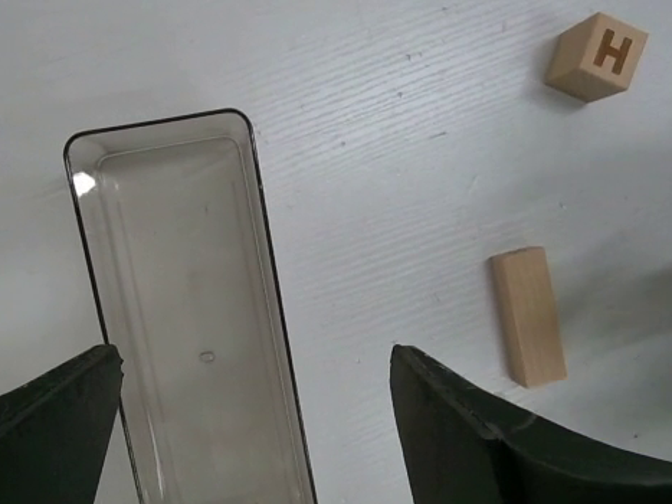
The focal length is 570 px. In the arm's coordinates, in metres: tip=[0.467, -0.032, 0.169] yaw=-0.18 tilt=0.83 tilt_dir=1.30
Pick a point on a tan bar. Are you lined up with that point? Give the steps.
Tan bar: at (527, 314)
Where the gripper would land if lowered straight down: (235, 309)
Gap right in the picture ≈ 0.158 m
Gap up in the picture ≈ -0.005 m
Picture right, in the arm's axes = (cos(yaw), sin(yaw)) = (cos(-0.18), sin(-0.18)) = (0.984, -0.179)
Picture up, in the arm's axes = (-sin(yaw), cos(yaw)) = (0.179, 0.984)
Move = gap right × picture right + gap up × picture up = 0.158 × (0.984, -0.179) + (-0.005) × (0.179, 0.984) = (0.155, -0.033) m
Goal = tip + move = (0.467, -0.032) + (0.155, -0.033) = (0.622, -0.065) m
Length of the move = √(0.155² + (-0.033)²) = 0.158 m
Lined up (within 0.02 m)? 0.158 ≥ 0.02, so no
